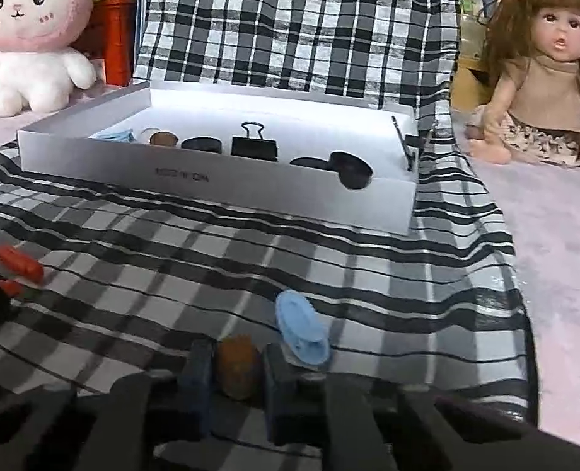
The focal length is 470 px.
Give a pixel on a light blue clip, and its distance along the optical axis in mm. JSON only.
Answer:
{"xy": [300, 327], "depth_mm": 191}

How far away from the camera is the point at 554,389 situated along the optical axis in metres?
0.178

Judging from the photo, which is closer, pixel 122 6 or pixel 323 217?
pixel 323 217

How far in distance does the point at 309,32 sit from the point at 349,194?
0.330 metres

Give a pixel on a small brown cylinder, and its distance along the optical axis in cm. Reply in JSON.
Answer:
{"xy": [237, 365], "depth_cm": 13.1}

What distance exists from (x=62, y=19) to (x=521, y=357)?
587 millimetres

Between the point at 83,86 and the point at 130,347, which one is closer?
the point at 130,347

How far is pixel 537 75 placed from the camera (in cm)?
44.6

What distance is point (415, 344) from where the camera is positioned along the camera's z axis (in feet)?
0.657

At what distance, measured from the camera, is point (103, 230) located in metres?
0.263

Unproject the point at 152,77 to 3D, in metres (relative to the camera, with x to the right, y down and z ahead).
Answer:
(-0.170, -0.201, 0.551)

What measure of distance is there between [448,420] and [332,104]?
44.3cm

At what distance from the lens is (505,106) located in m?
0.465

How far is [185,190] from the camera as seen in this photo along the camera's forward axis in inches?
12.13

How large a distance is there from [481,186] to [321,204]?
150mm

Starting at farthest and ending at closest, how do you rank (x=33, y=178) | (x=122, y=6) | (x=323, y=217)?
1. (x=122, y=6)
2. (x=33, y=178)
3. (x=323, y=217)

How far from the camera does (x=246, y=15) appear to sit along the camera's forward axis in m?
0.523

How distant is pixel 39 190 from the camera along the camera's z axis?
1.042 ft

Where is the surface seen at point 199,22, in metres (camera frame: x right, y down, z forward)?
(-0.108, -0.269, 0.540)
